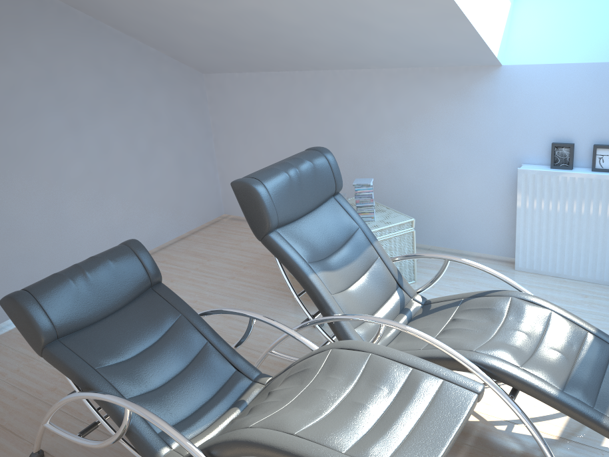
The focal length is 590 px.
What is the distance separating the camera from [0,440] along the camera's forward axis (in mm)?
3176

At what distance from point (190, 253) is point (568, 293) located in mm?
3167

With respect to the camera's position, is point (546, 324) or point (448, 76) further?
point (448, 76)

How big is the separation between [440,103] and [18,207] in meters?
3.26

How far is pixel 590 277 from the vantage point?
4184 mm

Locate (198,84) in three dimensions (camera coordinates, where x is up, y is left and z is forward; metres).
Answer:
(1.40, 1.03, 5.70)

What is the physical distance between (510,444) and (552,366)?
49 centimetres

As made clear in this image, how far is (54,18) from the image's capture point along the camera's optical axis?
4.40 m

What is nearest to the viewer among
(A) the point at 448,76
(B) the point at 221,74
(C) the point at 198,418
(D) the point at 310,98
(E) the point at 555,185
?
(C) the point at 198,418

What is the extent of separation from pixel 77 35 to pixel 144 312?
106 inches

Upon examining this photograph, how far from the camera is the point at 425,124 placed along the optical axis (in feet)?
15.1

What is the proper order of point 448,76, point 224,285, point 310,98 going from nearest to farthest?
point 448,76 → point 224,285 → point 310,98

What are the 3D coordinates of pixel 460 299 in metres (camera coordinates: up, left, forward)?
(-0.38, -0.83, 3.18)

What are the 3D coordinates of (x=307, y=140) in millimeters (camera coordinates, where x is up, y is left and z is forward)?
(792, -30, 5308)

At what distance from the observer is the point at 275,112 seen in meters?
5.40

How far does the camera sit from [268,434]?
6.47 ft

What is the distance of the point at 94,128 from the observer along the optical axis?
481 centimetres

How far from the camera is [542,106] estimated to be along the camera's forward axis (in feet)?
13.4

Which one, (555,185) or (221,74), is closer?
(555,185)

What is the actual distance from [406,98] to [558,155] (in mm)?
1206

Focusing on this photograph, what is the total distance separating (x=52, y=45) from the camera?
4415mm

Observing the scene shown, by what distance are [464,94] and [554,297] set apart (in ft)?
5.18

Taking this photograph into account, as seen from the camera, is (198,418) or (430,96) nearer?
(198,418)
